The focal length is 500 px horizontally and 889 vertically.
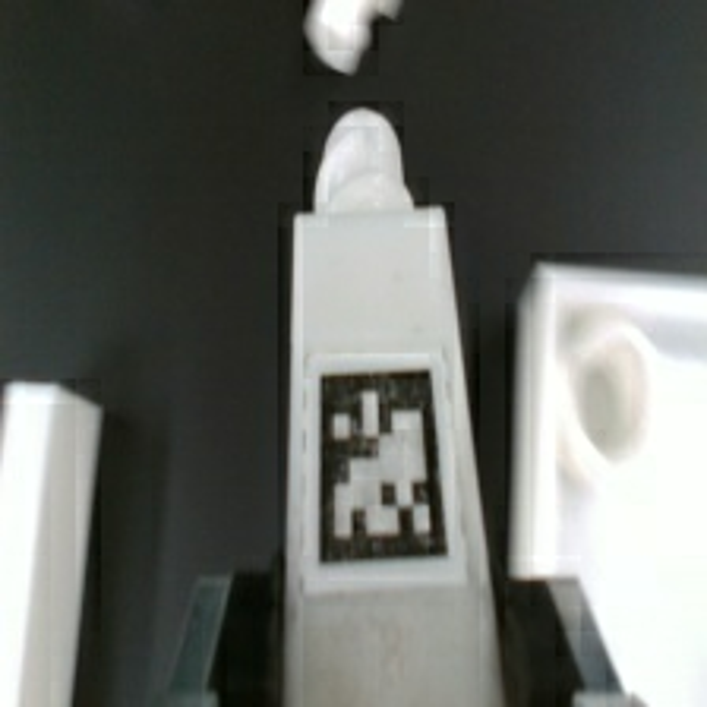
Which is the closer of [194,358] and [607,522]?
[607,522]

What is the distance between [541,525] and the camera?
0.17 meters

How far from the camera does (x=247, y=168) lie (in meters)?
0.23

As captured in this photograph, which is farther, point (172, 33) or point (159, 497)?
point (172, 33)

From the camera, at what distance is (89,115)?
9.47 inches

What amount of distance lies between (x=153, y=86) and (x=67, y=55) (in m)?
0.05

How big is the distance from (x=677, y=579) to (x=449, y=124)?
135mm

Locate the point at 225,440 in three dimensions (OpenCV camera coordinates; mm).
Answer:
(-57, 22, 214)

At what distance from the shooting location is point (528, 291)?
0.21 meters

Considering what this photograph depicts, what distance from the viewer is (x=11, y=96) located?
0.809 ft

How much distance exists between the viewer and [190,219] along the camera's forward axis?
228 mm

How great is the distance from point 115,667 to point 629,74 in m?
0.26

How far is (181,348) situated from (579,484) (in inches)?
6.63

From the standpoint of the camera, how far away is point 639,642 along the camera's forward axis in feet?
0.60

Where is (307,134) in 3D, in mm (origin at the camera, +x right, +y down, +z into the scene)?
(-23, -55, 228)

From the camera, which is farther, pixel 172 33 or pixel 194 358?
pixel 172 33

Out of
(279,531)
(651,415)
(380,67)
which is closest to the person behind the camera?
(651,415)

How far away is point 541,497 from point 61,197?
0.736ft

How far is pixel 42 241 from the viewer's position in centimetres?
23.5

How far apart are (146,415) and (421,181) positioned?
0.13m

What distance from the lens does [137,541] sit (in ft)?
0.69

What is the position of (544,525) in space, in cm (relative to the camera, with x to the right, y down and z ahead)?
(6.4, 3.5, 17.3)

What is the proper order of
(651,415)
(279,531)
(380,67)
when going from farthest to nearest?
1. (380,67)
2. (279,531)
3. (651,415)
